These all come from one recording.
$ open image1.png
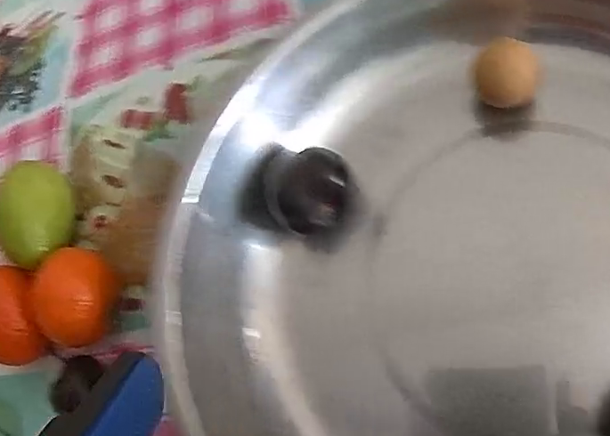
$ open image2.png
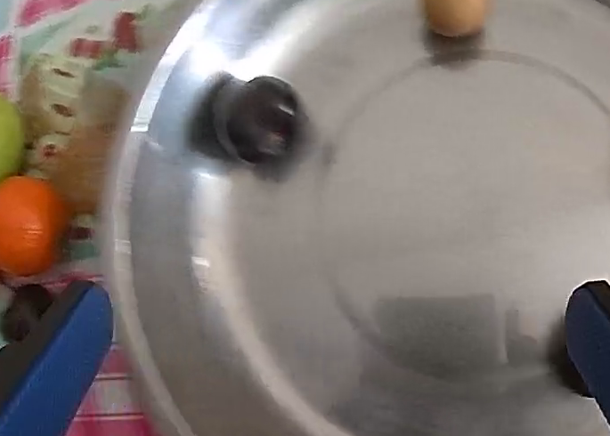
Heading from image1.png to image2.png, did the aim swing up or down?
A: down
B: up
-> A
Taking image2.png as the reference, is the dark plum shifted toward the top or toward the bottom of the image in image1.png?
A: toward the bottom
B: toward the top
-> A
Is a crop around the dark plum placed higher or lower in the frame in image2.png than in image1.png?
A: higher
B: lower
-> A
